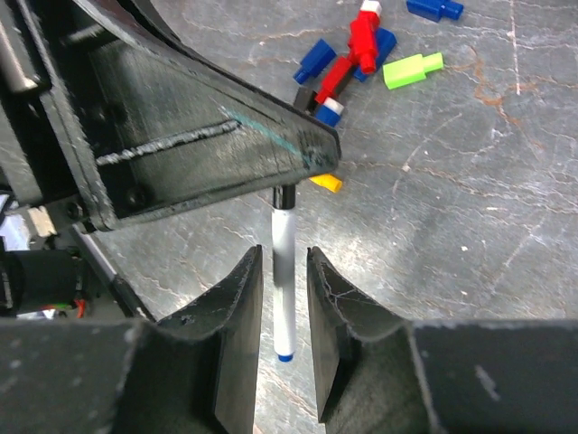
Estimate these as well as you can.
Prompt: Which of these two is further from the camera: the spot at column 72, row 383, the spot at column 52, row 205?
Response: The spot at column 52, row 205

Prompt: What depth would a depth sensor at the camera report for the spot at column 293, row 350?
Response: Approximately 15.3 cm

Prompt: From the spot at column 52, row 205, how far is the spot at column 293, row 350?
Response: Approximately 10.7 cm

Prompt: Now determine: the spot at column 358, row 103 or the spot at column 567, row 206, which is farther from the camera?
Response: The spot at column 358, row 103

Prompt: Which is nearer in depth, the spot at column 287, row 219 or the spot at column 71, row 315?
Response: The spot at column 287, row 219

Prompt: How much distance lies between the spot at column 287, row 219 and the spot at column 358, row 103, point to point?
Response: Approximately 14.5 cm

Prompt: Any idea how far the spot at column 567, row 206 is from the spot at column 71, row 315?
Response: Approximately 43.5 cm

